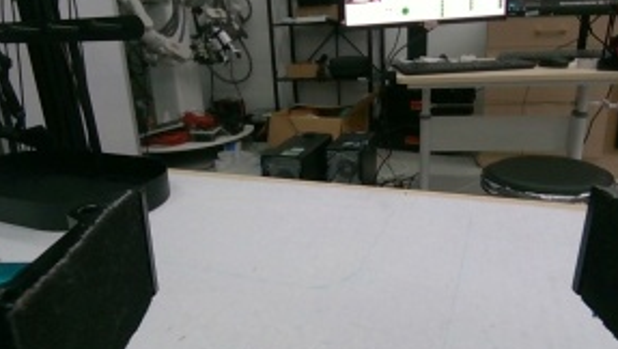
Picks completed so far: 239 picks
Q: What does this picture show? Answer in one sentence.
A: It shows a white work surface between two dark gripper jaws, with a cluttered lab or workshop in the background.
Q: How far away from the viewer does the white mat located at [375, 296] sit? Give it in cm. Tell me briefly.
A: I'd estimate 31.3 centimetres.
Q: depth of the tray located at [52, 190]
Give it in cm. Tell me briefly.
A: 56.7 centimetres or so.
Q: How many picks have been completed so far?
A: 239 picks
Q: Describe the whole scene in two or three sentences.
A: A mostly bare white surface fills the foreground, with a black gripper jaw at each side and a black round-edged object on the left. Behind it are a desk with a monitor, a round stool, dark box-shaped units on the floor and a cardboard box. Shelves and some robotic-looking equipment with cables stand further back.
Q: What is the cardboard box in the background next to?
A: It is next to the dark box-shaped units on the floor.
